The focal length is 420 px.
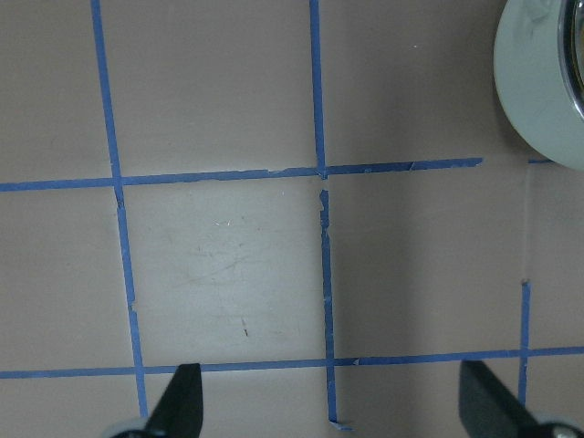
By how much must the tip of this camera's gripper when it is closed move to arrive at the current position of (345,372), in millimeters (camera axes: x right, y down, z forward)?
(51, 132, 366)

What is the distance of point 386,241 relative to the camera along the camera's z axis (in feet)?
1.636

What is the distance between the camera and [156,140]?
1.581ft

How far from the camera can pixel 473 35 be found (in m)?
0.460

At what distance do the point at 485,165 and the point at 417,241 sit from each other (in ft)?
0.378

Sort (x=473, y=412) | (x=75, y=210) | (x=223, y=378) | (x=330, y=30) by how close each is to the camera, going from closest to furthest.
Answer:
1. (x=473, y=412)
2. (x=330, y=30)
3. (x=75, y=210)
4. (x=223, y=378)

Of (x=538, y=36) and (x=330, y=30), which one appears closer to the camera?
(x=538, y=36)

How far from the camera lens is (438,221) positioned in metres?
0.494

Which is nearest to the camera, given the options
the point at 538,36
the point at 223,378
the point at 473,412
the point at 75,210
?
the point at 473,412

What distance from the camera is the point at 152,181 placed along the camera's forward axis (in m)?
0.490

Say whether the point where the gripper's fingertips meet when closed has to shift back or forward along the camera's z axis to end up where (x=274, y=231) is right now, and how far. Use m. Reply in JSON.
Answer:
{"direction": "forward", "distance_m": 0.338}

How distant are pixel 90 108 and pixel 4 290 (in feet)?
0.815

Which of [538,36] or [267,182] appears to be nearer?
[538,36]

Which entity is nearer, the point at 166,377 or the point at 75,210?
the point at 75,210

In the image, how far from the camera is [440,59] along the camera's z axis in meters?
0.464

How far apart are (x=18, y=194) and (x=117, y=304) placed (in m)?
0.171

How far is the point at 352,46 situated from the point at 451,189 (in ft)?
0.642

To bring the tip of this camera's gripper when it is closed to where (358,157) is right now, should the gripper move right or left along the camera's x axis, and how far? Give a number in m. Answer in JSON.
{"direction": "right", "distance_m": 0.060}

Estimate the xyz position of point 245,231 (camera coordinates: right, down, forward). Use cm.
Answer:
(-5.8, 1.3, 49.8)

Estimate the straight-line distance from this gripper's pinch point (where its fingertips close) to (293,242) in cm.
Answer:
34.1

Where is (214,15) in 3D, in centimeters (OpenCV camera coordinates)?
(-8.6, -22.2, 45.9)

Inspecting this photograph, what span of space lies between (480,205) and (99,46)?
1.525 ft

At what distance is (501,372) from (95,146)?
1.832 feet

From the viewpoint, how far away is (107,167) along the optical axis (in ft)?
1.600

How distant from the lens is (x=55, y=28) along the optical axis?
0.463 m

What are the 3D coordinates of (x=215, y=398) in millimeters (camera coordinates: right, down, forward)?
(-99, 225, 535)

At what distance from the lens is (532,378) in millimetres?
526
